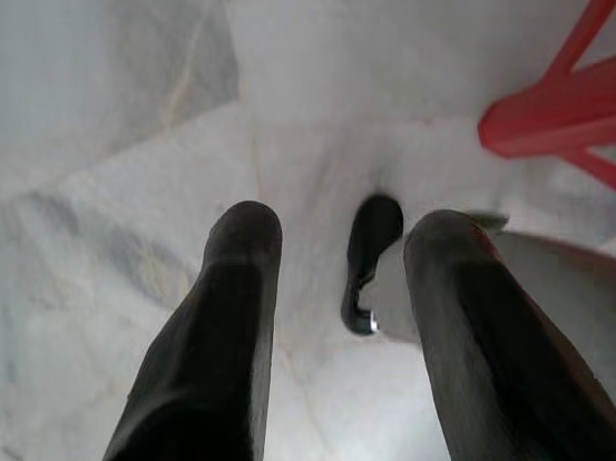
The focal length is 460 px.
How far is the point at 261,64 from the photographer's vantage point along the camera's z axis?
586mm

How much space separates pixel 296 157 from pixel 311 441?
41.2cm

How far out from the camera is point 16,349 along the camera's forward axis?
0.65 meters

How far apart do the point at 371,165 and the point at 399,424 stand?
0.38m

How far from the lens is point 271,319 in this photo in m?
0.08

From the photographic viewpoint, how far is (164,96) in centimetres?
59.1

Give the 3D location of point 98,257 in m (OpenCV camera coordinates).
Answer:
(-0.291, 0.038, 0.626)

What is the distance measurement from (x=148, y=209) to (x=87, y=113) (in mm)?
150

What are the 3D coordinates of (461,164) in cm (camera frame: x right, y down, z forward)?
(21.0, -9.0, 60.8)

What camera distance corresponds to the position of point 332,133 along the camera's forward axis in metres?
0.60

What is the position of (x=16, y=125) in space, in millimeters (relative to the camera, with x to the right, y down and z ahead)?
(-388, -140, 593)

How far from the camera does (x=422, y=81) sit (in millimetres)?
593

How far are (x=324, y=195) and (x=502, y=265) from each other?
53.7 centimetres

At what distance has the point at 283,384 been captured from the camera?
0.65m

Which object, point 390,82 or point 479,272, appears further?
point 390,82

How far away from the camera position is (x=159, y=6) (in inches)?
22.78

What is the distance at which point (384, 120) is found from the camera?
1.970ft

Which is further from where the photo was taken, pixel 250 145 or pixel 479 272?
pixel 250 145

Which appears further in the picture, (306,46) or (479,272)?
(306,46)

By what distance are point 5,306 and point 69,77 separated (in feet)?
1.09

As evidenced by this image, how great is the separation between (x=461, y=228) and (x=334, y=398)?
610 mm
